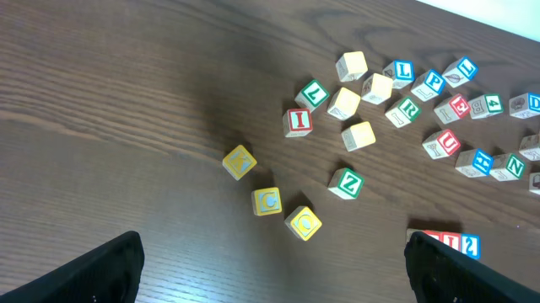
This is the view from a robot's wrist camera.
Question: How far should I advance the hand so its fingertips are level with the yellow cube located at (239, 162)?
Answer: 21.5 centimeters or so.

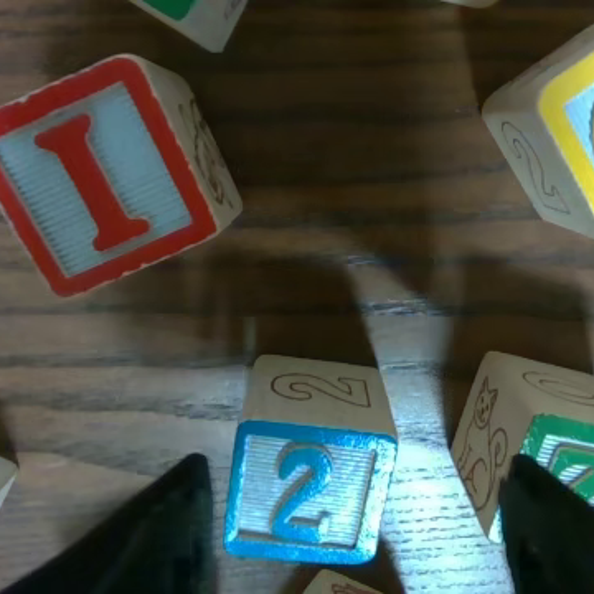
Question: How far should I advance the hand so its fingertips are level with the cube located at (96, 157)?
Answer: 1.0 centimeters or so.

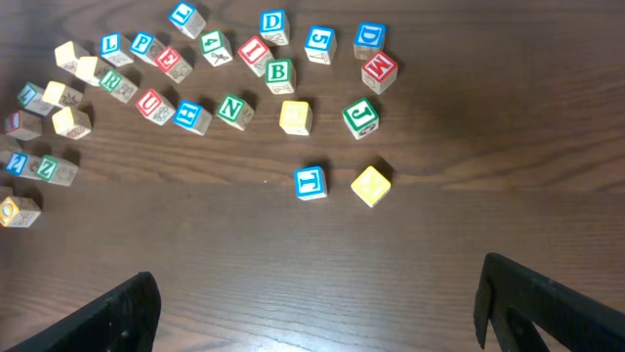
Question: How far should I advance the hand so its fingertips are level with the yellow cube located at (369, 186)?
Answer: 22.1 centimeters or so.

